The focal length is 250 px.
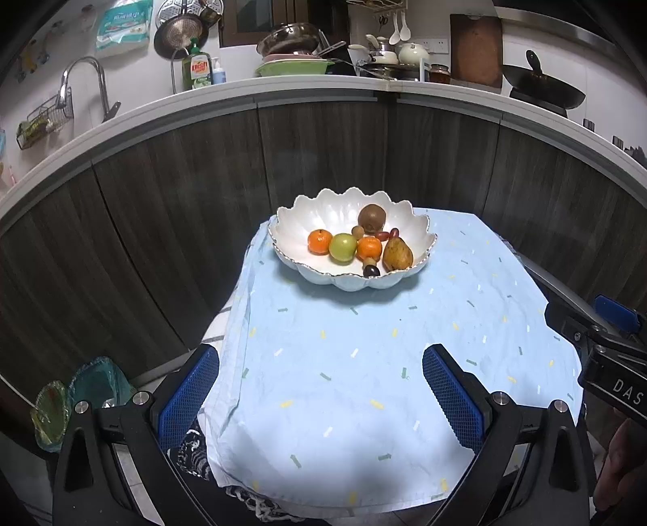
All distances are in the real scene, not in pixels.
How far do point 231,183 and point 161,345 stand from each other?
53.2cm

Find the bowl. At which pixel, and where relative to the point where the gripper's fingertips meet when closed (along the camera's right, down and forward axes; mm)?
(316, 211), offset (-9, -168, 372)

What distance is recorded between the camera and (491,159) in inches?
18.51

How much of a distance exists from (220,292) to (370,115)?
0.708 m

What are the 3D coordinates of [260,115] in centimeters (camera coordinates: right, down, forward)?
(-14.0, -37.3, 48.4)

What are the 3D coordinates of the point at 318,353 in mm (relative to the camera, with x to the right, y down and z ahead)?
(-2, 97, 301)

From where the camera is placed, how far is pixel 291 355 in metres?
0.299

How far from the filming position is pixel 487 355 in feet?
0.890

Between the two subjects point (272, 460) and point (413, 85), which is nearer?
point (272, 460)

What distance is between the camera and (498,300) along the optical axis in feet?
1.118

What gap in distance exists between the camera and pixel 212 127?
1.430 feet

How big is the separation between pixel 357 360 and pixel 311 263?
0.193 metres

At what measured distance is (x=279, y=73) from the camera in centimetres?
68.7

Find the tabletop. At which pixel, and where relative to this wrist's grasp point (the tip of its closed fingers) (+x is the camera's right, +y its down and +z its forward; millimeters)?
(364, 364), offset (53, 73, 156)

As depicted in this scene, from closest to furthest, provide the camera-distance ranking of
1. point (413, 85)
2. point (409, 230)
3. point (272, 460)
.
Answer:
point (272, 460)
point (409, 230)
point (413, 85)

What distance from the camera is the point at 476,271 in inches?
15.77

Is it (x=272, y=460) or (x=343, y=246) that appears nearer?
(x=272, y=460)

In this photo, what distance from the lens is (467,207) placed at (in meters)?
0.604

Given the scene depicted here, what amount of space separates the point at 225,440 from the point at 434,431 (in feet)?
0.734
